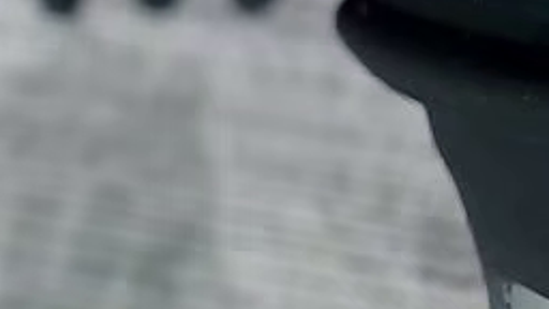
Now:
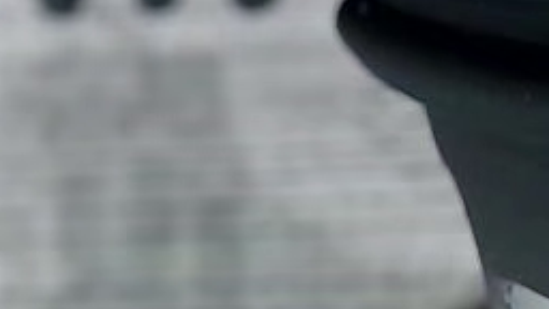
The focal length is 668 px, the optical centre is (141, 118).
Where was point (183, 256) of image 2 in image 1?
[120, 294]
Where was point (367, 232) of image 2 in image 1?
out of view
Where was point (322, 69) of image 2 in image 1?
[293, 143]
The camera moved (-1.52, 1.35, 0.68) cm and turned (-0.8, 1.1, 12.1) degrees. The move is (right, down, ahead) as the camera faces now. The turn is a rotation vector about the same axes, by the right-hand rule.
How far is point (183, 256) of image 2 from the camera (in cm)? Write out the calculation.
In image 1: (120, 294)
Lens distortion: small
With the camera's turn undone = (120, 294) rotated by (0.8, -1.1, -12.1) degrees = (144, 286)
Shift in x = 144 - 183 = -39 px
Pixels from centre = 144 - 141 = 3 px
Depth = (focal length * move right - pixels from centre * move ahead) / shift = (668 * (-1.52) - 3 * 0.68) / (-39) = (-1015.36 - 2.04) / (-39) = -1017.4 / (-39) = 26.1 cm
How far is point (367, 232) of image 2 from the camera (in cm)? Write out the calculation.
In image 1: out of view, so can't triangulate
Estimated depth ~ 25.5 cm
